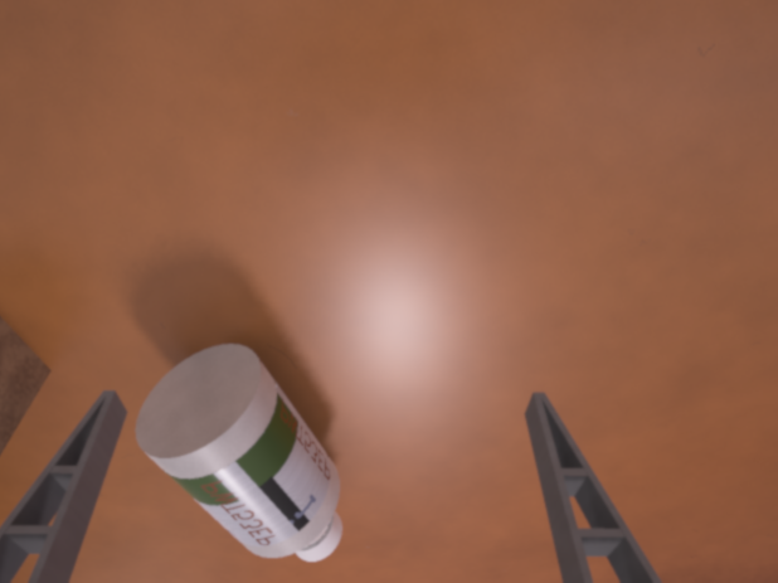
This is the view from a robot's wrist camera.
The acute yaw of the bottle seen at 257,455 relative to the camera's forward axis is 16 degrees.
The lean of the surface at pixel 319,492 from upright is 24 degrees.
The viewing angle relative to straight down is 39 degrees.
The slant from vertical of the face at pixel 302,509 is 45 degrees.
